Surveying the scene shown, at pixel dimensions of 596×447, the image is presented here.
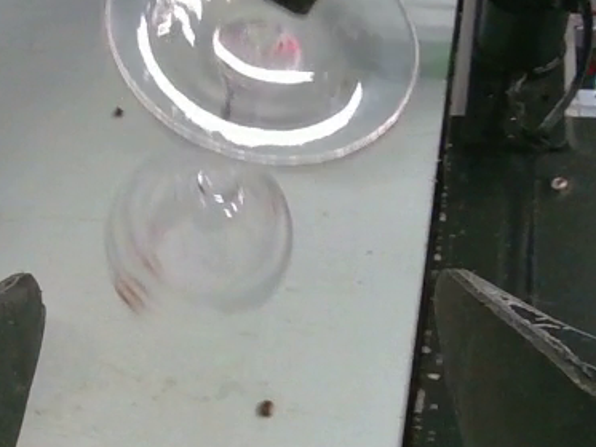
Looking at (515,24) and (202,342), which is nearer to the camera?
(202,342)

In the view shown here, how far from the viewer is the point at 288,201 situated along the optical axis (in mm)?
501

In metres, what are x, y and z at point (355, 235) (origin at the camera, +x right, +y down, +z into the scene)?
(0.038, 0.008, 0.478)

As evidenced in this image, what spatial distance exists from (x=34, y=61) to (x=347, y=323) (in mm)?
409

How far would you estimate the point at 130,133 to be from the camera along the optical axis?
1.838ft

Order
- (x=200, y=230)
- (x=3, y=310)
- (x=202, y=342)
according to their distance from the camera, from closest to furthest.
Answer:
(x=3, y=310) < (x=202, y=342) < (x=200, y=230)

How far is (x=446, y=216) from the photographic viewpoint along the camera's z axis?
18.80 inches

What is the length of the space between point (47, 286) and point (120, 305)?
61 mm

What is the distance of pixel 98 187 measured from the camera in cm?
52.8

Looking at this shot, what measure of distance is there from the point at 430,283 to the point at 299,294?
84 millimetres

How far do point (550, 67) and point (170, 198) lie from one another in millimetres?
302

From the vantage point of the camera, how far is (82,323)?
455 millimetres

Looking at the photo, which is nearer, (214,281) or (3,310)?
(3,310)

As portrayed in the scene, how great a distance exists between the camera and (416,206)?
487mm

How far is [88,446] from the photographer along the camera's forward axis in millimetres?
404

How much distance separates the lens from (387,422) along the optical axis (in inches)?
15.67

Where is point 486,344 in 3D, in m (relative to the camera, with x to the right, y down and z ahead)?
(0.031, 0.020, 0.120)

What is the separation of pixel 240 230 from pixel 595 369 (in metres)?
0.407

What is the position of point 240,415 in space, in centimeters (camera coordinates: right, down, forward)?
(-3.5, 11.3, 40.8)

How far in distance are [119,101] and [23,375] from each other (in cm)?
48.4

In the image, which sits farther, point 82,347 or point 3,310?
point 82,347

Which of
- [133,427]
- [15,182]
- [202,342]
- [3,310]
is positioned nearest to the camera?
[3,310]

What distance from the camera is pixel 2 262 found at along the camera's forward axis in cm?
49.2
